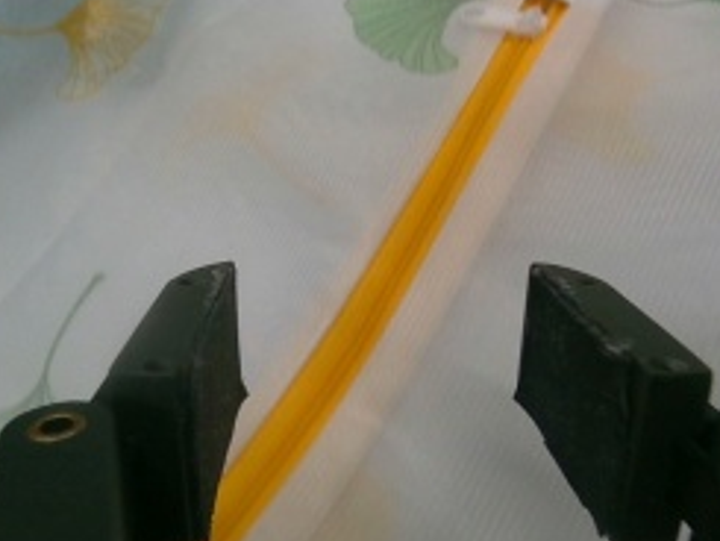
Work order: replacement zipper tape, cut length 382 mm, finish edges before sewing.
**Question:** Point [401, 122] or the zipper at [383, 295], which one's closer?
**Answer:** The zipper at [383, 295]

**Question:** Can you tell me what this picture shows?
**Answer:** Two dark gripper fingers are held over a pale fabric with a leaf pattern and a yellow-orange zipper running diagonally across it.

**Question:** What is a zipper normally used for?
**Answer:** A zipper is used to open and close two edges of fabric or another flexible material.

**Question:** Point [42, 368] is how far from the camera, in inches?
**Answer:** 5.8 inches

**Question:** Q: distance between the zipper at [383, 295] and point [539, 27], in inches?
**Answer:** 3.7 inches

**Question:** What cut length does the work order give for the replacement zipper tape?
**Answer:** The work order gives a cut length of 382 mm.

